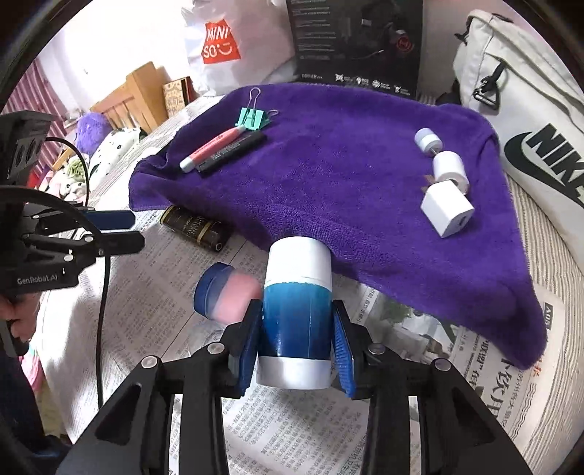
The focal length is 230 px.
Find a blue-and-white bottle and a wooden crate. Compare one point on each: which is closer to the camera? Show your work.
Blue-and-white bottle: at (298, 311), depth ≈ 9.5 cm
Wooden crate: at (135, 95), depth ≈ 55.0 cm
Depths: 9.5 < 55.0
Answer: blue-and-white bottle
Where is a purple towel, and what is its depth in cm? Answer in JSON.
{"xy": [347, 175], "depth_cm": 17.6}
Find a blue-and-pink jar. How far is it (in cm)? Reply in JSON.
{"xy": [226, 296], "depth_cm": 12.3}
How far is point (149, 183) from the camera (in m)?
0.172
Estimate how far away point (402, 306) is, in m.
0.122
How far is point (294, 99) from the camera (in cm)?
24.3
